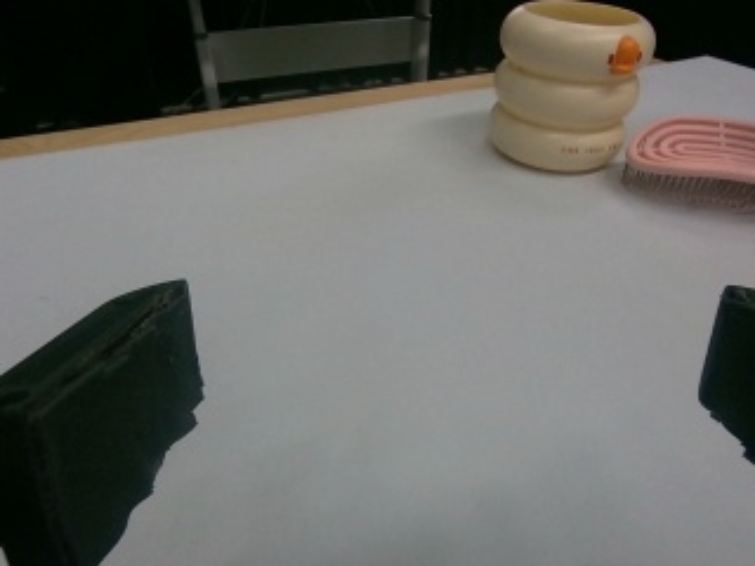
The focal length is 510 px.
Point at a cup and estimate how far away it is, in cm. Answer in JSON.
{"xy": [576, 43], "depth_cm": 31.7}
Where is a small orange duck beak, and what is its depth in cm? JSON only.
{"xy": [624, 60], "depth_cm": 31.8}
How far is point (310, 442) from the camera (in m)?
0.192
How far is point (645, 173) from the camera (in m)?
0.369
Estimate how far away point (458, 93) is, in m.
0.509
